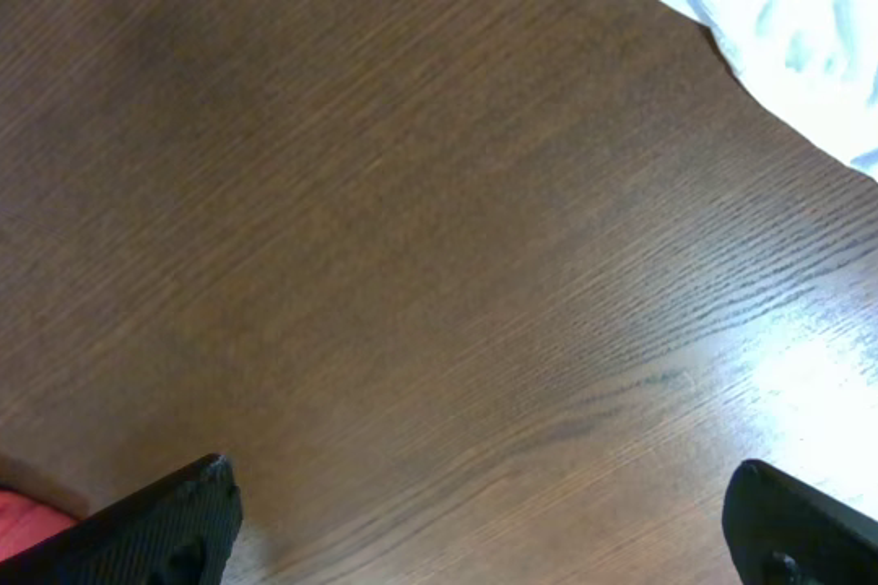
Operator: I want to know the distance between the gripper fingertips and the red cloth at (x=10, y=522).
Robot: 324 millimeters
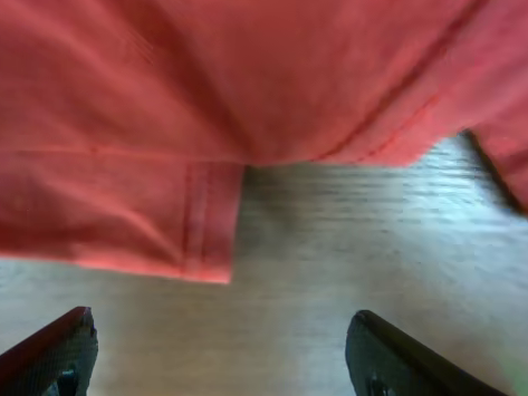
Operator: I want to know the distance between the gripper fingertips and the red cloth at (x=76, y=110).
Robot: 68 millimeters
